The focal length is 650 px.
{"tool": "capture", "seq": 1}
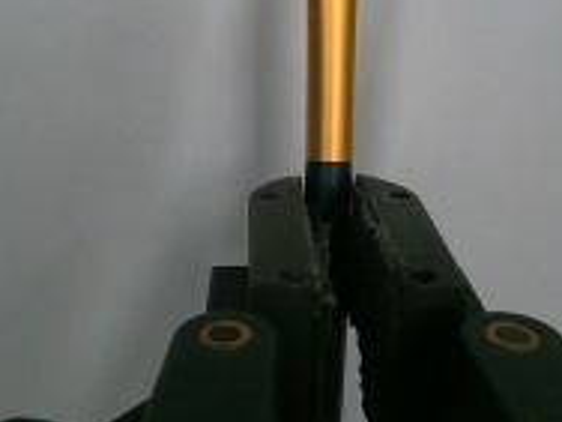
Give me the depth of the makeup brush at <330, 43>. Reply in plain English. 87 mm, roughly.
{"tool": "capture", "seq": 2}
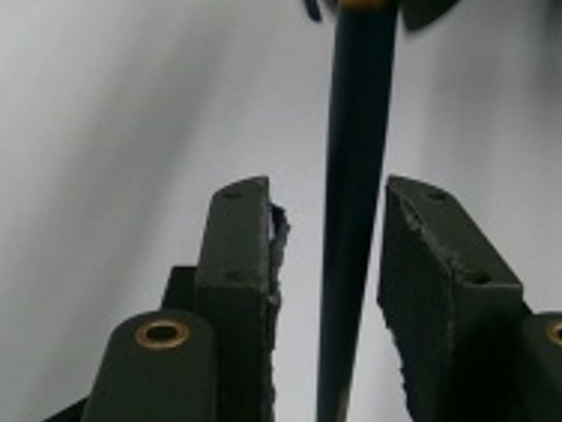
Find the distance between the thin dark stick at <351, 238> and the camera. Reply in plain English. Somewhere near 105 mm.
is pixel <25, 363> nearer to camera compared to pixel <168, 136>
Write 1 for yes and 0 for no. 1
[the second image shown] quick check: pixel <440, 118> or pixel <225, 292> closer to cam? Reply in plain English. Closer: pixel <225, 292>
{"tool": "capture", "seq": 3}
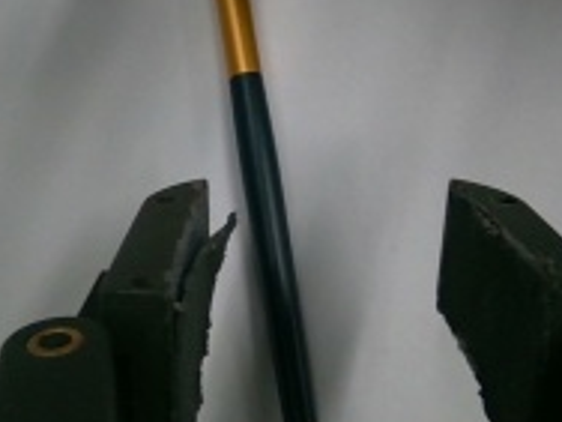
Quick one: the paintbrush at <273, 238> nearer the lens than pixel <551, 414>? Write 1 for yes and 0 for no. 0
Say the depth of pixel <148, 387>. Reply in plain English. About 73 mm from the camera.
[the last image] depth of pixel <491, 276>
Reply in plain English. 84 mm, roughly.
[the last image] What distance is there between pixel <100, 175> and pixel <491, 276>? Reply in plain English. The distance is about 84 mm.
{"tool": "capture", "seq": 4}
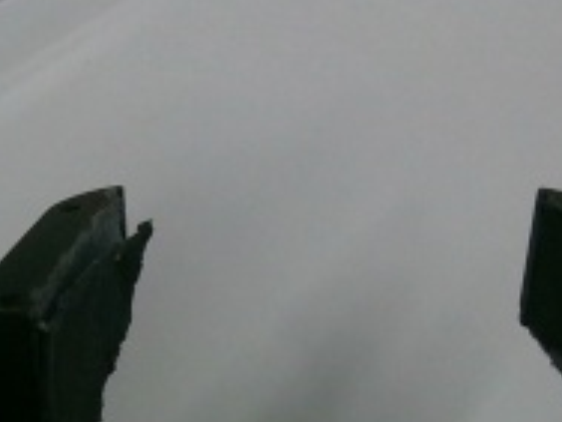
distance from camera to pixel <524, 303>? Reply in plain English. I'd say 106 mm.
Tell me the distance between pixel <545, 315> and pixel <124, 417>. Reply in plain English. Estimated: 108 mm.
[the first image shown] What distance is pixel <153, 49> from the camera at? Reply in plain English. The camera is 130 mm from pixel <153, 49>.
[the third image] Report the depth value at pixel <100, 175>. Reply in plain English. Close to 134 mm.
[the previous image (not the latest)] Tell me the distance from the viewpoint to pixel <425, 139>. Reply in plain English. Somewhere near 146 mm.
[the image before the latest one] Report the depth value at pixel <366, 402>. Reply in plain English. Maybe 132 mm.
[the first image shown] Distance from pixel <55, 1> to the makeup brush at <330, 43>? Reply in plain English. approx 70 mm
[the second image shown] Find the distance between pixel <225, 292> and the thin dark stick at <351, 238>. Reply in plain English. Straight line: 34 mm.
